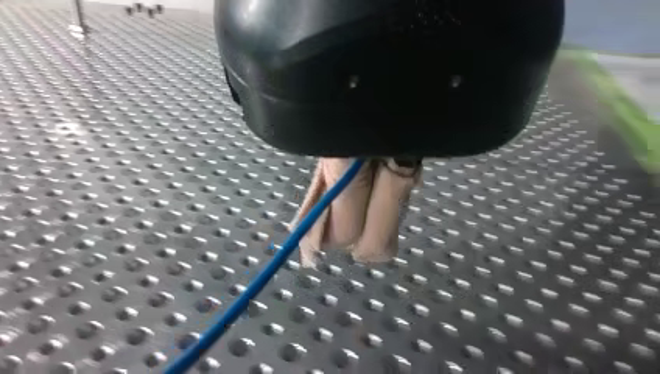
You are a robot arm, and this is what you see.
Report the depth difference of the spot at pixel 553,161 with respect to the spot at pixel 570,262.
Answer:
It's 9.5 centimetres deeper.
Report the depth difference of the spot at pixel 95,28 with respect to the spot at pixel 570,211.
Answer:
It's 28.2 centimetres deeper.
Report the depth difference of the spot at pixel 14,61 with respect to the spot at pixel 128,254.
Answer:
It's 22.4 centimetres deeper.
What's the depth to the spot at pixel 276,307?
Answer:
20.1 centimetres or so.
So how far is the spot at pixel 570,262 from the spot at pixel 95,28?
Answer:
Around 56.9 centimetres.
